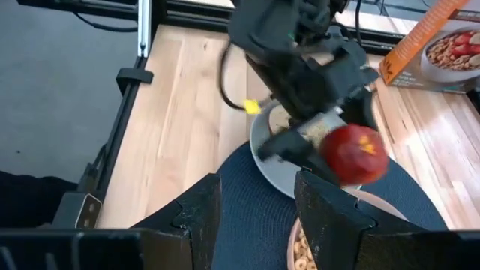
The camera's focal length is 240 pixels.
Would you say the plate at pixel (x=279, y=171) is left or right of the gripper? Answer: right
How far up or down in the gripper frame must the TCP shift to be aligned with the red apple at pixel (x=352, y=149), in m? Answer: down 0.058 meters
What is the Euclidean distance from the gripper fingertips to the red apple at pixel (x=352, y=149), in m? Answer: approximately 0.212 meters
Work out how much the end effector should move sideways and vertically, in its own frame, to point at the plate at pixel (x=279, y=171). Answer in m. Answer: right 0.051 meters, then down 0.121 meters
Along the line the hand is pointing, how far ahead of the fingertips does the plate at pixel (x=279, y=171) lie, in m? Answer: approximately 0.227 meters
